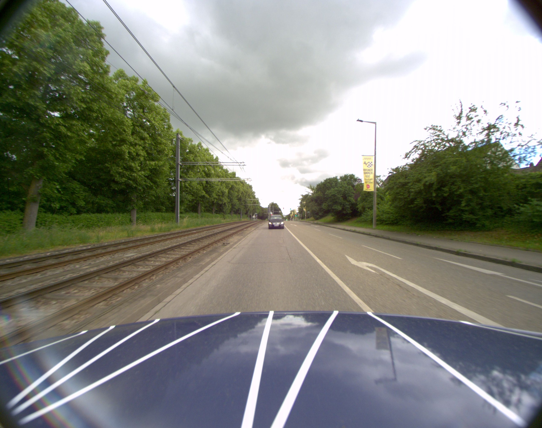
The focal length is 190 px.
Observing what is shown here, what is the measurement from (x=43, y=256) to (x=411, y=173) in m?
19.3

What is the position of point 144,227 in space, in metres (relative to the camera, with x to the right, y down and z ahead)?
(-11.37, 1.00, 16.96)

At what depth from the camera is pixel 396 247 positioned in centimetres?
997

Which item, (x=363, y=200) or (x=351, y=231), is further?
(x=363, y=200)

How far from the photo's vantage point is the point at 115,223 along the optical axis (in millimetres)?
16050

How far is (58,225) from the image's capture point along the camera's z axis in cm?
1206

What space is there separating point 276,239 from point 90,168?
16.5m

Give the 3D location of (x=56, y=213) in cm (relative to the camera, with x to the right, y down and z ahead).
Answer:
(-1499, -19, 1327)

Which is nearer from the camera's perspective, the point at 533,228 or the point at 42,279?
the point at 42,279

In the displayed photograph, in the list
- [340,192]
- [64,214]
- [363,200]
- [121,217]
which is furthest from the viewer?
[340,192]

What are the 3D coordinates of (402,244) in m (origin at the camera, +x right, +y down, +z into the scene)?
(7.58, 1.64, 11.04)

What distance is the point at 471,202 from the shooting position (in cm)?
1064

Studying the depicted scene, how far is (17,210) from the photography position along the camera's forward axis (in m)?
11.7

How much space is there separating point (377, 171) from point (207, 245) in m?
17.7

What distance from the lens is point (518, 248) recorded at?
7913 mm

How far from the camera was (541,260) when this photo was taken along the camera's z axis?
21.5 feet

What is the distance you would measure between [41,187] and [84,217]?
395 centimetres

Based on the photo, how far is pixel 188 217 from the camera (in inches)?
1140

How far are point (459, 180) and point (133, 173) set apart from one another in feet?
75.6

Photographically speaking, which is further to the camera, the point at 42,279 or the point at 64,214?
the point at 64,214

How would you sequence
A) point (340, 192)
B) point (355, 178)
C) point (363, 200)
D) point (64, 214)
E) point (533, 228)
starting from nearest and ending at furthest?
point (533, 228) → point (64, 214) → point (363, 200) → point (340, 192) → point (355, 178)

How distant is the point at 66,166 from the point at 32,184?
1933mm

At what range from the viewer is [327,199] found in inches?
1295
